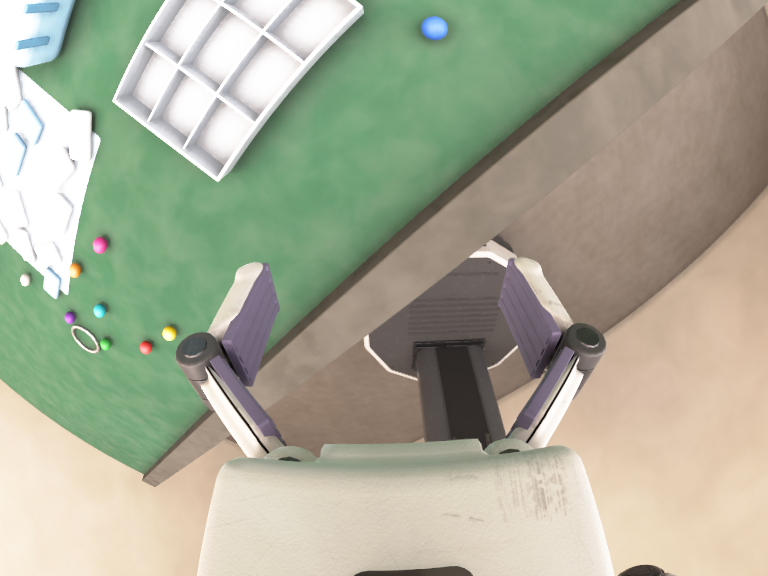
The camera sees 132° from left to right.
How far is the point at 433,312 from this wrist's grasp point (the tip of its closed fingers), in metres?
0.842

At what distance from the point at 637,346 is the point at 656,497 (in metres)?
0.714

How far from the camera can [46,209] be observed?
0.765 feet

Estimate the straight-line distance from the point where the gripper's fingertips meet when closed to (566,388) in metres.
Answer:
0.079

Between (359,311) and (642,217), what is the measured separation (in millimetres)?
1329

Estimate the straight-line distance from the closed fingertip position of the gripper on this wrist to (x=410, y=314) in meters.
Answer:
0.838

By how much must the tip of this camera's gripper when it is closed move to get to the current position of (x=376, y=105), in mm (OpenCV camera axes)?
(-8, -129, 79)

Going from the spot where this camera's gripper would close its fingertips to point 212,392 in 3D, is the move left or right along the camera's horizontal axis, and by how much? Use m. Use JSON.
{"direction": "left", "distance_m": 0.053}

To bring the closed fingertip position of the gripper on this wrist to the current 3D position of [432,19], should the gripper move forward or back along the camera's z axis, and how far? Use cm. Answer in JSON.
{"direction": "forward", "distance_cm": 2.8}

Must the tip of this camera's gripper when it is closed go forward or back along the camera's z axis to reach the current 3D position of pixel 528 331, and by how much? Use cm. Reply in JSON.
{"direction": "back", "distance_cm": 2.4}

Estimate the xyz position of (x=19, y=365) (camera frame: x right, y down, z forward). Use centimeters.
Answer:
(-87.1, 18.5, 43.4)

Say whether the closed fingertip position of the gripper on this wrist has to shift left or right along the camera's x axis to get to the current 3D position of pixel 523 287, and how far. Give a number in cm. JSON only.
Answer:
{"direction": "right", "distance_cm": 4.9}

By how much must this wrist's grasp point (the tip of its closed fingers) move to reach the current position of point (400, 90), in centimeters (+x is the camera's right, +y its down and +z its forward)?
(0.9, -13.8, 7.2)

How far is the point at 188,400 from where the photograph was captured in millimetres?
445

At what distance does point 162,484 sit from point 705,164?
325.9cm

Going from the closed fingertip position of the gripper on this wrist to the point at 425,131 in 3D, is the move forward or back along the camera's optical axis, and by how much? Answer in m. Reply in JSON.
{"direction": "forward", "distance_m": 0.092}

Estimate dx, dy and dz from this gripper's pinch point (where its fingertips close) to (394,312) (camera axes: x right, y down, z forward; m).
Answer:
(0.007, 0.025, 0.167)

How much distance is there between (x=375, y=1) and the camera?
167 mm

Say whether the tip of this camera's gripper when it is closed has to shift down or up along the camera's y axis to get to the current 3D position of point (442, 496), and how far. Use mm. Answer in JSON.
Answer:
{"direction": "down", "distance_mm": 36}

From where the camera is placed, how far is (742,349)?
31.26 inches
